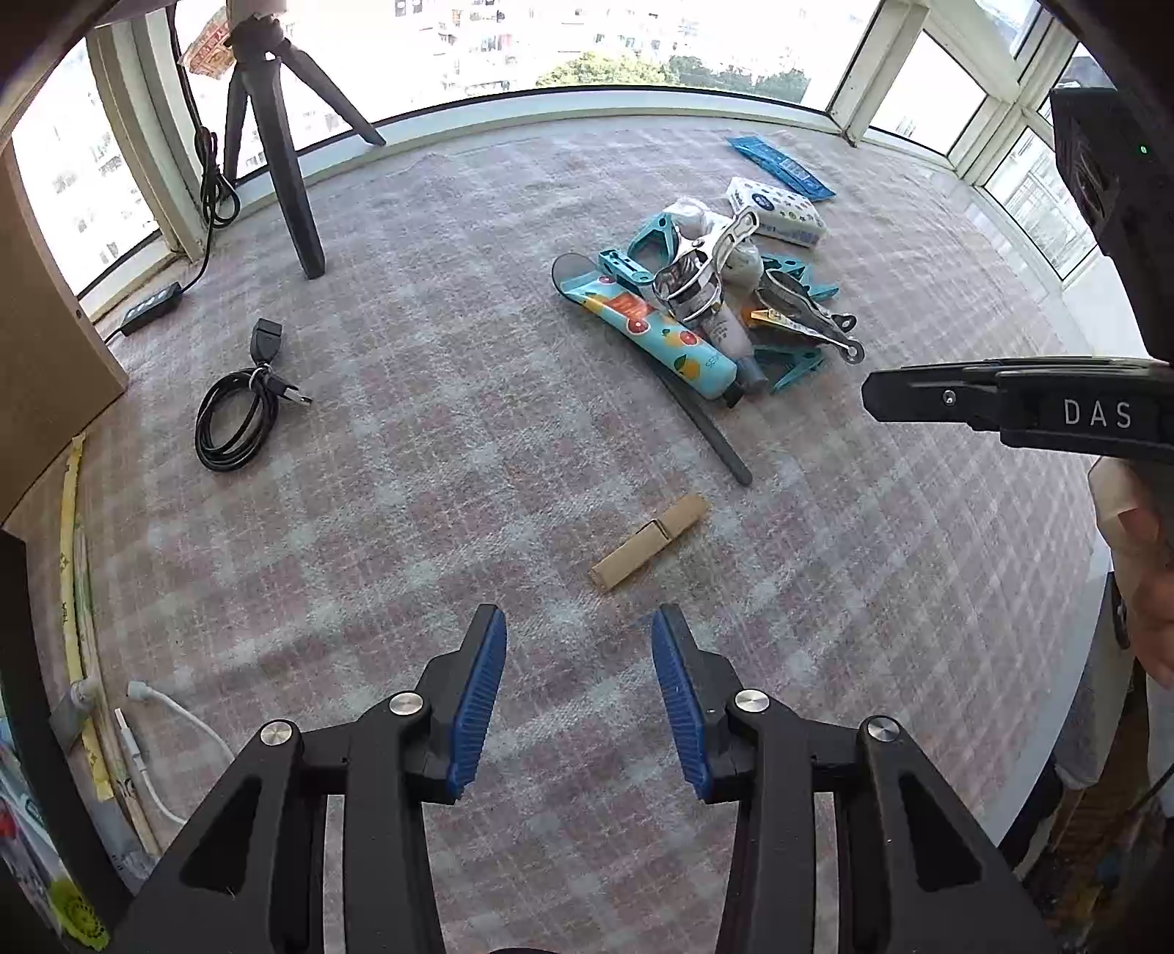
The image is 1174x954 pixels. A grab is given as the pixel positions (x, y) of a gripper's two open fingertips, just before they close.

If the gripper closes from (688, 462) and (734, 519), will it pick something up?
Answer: No

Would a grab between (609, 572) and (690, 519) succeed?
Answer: No

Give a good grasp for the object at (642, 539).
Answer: [[624, 511], [674, 572]]

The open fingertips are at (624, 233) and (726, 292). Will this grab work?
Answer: Yes

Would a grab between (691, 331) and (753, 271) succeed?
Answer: No

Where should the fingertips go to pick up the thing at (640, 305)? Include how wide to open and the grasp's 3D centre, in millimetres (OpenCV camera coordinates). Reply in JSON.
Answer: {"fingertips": [[647, 260], [732, 305]], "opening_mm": 59, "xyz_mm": [67, -132, 248]}

